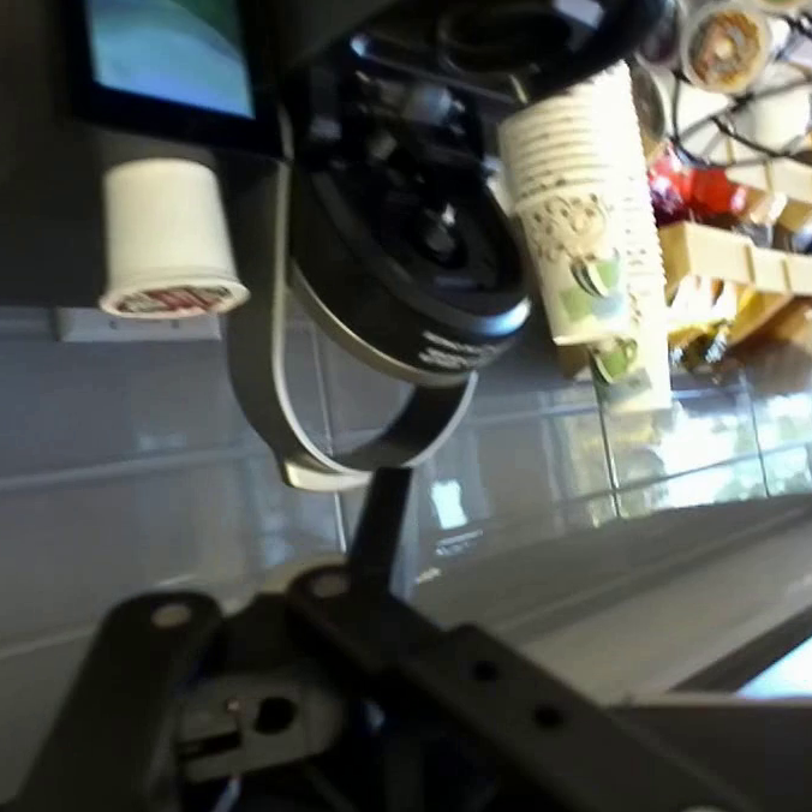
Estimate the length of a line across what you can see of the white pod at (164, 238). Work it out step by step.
Real size: about 4.2 cm
Opposite edges: (105, 238), (230, 238)
Size in the image = 230 - 105 = 125 px
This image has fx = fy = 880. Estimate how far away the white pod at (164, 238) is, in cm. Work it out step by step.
Distance from the camera = focal length * real size / size in the image = 880 * 4.2 / 125 = 29.6 cm
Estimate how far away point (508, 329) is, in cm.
35.0
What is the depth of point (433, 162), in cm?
36.4
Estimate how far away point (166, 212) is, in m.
0.294
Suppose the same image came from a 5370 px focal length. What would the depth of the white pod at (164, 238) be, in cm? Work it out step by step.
Distance from the camera = focal length * real size / size in the image = 5370 * 4.2 / 125 = 180.4 cm
